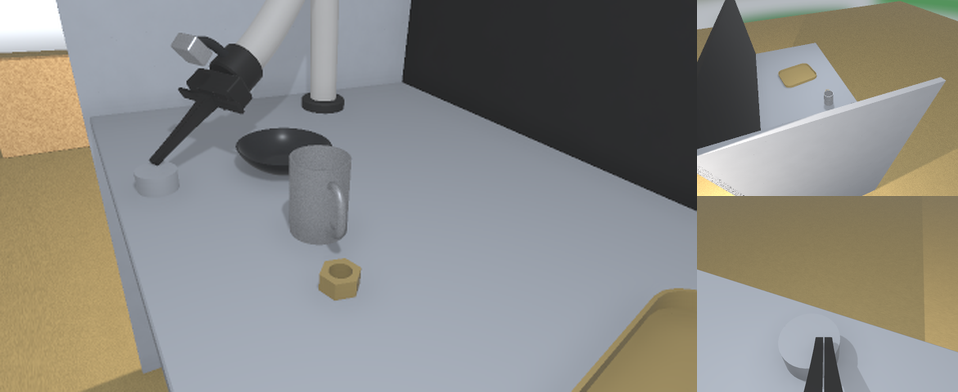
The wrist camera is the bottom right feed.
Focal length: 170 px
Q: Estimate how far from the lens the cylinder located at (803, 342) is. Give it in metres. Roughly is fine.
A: 0.15 metres
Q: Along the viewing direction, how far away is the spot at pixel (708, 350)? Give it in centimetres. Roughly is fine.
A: 17 centimetres
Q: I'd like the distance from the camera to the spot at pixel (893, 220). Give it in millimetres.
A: 2135 millimetres
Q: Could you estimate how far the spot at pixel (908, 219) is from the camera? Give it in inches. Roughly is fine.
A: 85 inches
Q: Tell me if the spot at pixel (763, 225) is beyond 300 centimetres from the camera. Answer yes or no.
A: no
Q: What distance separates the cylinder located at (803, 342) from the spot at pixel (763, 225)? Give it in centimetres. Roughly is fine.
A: 228 centimetres
